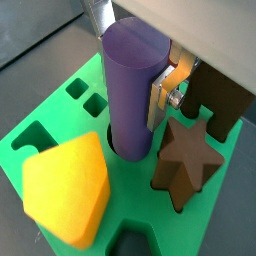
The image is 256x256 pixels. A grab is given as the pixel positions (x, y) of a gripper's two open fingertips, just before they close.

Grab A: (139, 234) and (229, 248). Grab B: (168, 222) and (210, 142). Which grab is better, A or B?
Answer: B

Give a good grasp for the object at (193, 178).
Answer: [[150, 137], [216, 196]]

